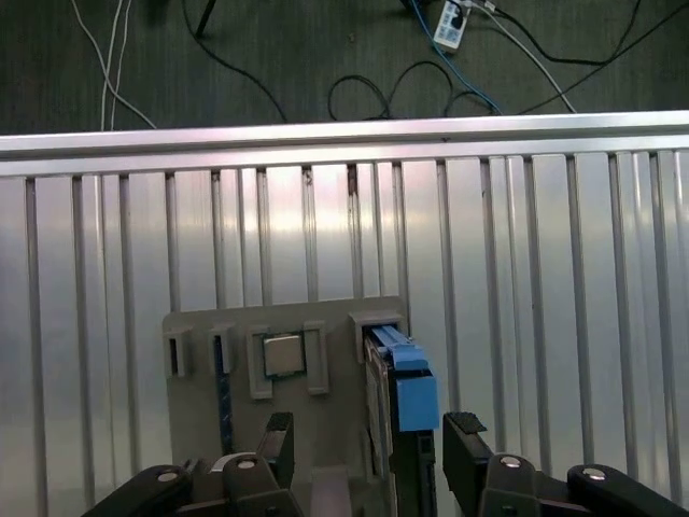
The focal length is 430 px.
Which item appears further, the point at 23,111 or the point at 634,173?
the point at 23,111

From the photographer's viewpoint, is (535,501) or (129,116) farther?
(129,116)

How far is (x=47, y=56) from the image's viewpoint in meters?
1.214

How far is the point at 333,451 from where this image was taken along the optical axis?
36.3cm

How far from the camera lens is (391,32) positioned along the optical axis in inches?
48.90

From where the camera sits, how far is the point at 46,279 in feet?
1.202

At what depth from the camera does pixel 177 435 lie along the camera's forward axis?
1.177ft

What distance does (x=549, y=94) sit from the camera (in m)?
1.260

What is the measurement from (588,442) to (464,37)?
121.0 centimetres

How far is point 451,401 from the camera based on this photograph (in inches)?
14.81

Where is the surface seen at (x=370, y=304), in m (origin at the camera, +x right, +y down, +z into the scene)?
(0.025, 0.035, 0.368)

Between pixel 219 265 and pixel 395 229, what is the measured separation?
15.8cm

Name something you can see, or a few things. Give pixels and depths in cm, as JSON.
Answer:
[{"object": "bench", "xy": [538, 324], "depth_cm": 38.5}, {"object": "chip", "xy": [285, 353], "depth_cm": 35.5}, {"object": "grey holder", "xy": [199, 421], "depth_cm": 35.8}]

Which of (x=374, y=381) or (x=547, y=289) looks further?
(x=547, y=289)

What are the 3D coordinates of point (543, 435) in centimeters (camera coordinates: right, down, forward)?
(18.0, 15.4, 38.0)

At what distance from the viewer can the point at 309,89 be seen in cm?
123.1

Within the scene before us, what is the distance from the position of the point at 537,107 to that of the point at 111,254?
1265 millimetres

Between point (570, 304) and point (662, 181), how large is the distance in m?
0.144
